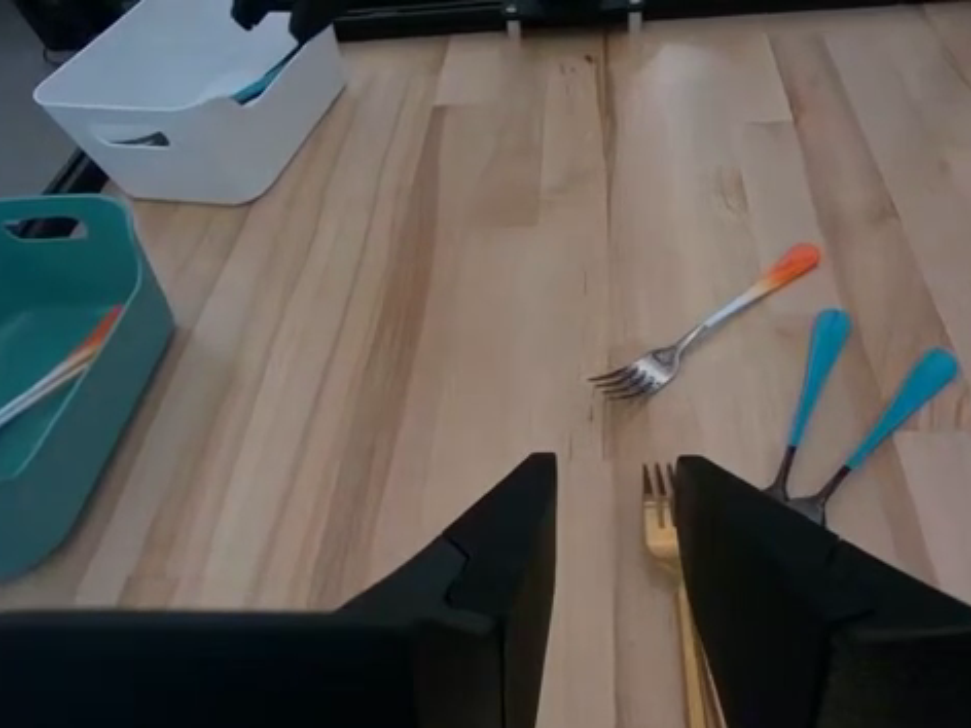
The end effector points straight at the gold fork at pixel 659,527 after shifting 1.2 inches to the right and 4.2 inches down.
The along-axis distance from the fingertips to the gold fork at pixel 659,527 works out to 6.1 inches.
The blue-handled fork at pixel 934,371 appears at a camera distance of 13.6 inches.
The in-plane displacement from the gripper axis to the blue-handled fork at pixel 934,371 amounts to 7.2 inches to the right and 2.4 inches down.
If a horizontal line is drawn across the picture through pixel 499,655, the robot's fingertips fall above it.
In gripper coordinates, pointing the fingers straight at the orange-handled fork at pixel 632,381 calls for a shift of 1.0 inches to the right and 2.7 inches down.
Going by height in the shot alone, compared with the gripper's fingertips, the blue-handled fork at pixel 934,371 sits higher.
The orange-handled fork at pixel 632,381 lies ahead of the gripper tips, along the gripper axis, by 9.4 inches.
